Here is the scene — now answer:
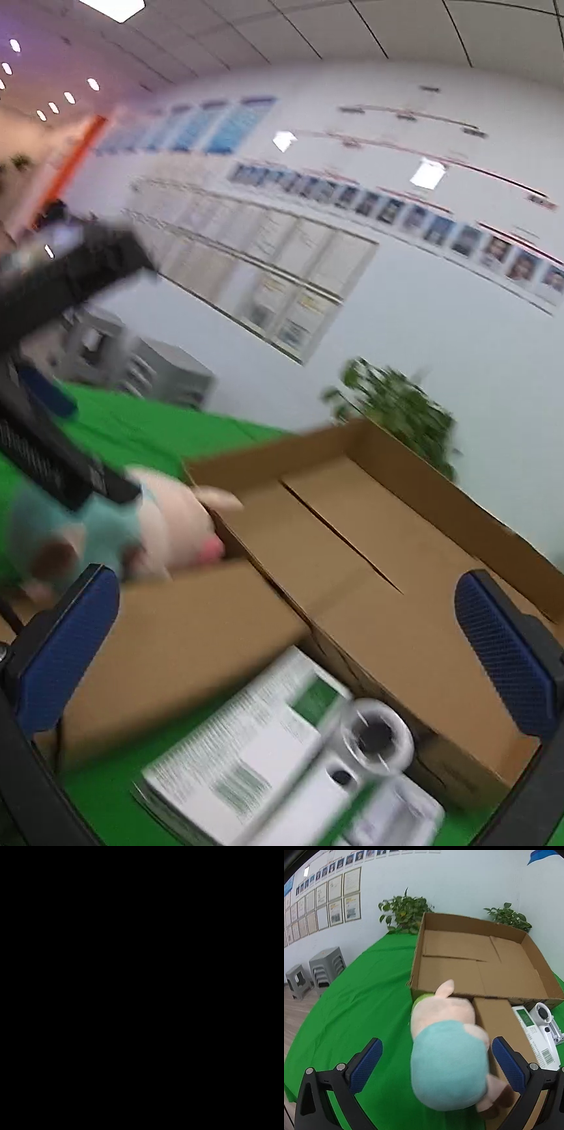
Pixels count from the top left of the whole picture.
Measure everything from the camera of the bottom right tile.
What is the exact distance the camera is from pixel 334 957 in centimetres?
113.6

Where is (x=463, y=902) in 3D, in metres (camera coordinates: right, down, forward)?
(0.360, -0.874, 1.076)

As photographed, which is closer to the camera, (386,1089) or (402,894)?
(386,1089)

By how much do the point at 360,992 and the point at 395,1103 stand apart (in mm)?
315

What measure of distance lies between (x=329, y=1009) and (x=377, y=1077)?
248 mm

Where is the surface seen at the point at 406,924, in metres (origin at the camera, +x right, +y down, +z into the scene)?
(-0.151, -0.527, 0.994)

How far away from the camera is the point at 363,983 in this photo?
412 mm

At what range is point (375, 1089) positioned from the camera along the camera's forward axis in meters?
0.167

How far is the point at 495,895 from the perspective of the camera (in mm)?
947

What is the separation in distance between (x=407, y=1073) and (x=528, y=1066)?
0.194 m

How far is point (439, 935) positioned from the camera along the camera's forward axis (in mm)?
482

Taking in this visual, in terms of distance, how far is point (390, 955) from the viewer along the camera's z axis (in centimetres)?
60.0

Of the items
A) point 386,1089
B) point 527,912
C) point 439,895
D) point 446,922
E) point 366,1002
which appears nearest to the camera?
point 386,1089

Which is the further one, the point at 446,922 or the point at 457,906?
the point at 457,906

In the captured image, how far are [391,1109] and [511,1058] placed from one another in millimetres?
192

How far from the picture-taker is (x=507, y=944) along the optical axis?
0.471 meters

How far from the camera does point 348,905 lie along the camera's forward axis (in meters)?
1.162
